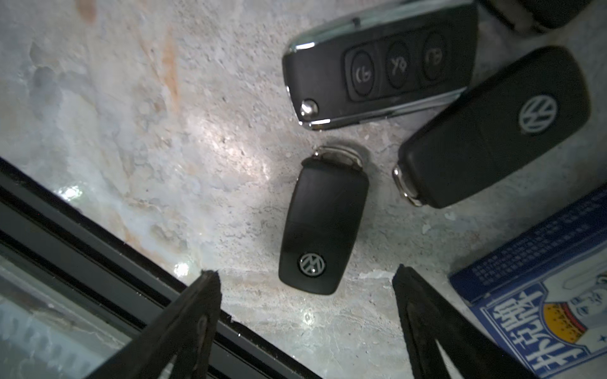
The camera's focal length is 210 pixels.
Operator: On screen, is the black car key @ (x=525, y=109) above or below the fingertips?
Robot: above
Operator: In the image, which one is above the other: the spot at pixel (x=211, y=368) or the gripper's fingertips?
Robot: the gripper's fingertips
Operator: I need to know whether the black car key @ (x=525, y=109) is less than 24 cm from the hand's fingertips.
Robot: yes
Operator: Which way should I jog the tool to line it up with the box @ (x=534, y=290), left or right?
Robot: right
